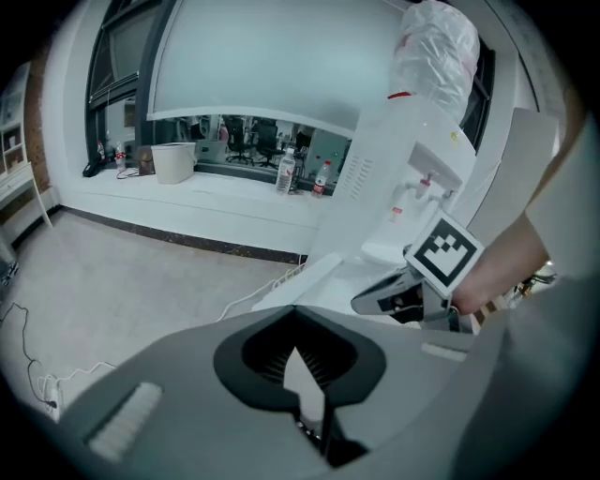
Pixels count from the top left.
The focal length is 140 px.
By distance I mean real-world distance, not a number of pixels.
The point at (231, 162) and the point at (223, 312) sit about 957 mm from each other.
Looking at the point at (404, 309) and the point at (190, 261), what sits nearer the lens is the point at (404, 309).
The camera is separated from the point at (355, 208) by 378 mm.
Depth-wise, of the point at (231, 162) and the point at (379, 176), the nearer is the point at (379, 176).
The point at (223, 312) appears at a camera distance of 534 mm.
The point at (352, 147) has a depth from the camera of 419 mm.
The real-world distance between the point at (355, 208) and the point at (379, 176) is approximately 111 mm.
